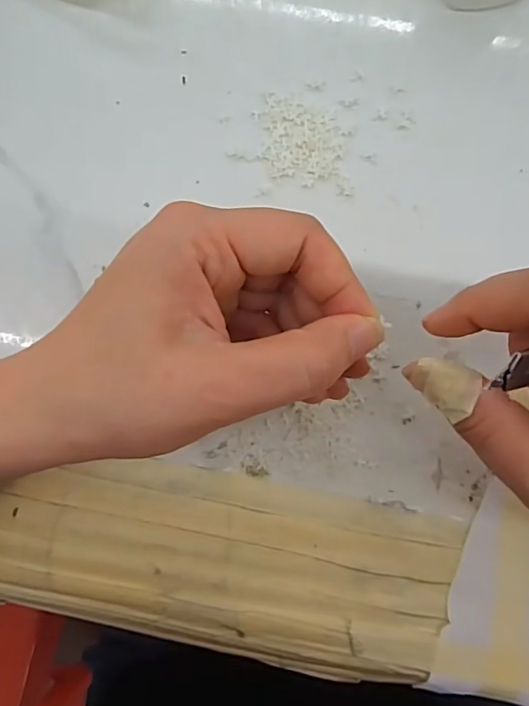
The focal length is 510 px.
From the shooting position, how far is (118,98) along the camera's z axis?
9.21 inches

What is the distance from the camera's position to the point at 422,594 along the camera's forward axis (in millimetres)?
218

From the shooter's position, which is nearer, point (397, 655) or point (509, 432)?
point (509, 432)

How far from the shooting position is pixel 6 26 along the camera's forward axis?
0.23 m

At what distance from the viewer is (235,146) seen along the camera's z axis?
0.23 metres

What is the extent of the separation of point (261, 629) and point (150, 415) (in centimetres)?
12.2

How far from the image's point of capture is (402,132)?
23.1 cm

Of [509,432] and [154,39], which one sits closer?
[509,432]

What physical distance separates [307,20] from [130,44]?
86 millimetres

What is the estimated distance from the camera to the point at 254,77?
233 mm

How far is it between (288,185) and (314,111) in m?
0.04

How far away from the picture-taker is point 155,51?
0.772 ft

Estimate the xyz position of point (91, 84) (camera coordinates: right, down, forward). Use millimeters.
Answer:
(-84, -130, 234)

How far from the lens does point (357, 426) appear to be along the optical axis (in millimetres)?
224

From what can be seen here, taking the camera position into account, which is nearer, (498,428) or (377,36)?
(498,428)

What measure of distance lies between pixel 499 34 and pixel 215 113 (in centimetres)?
13.9

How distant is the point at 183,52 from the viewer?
0.769 feet

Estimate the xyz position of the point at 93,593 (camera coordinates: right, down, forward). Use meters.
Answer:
(-0.073, 0.101, 0.221)

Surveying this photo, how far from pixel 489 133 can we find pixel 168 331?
7.23 inches

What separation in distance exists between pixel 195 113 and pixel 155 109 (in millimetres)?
20

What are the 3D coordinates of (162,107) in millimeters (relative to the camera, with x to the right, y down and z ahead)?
(-49, -117, 234)
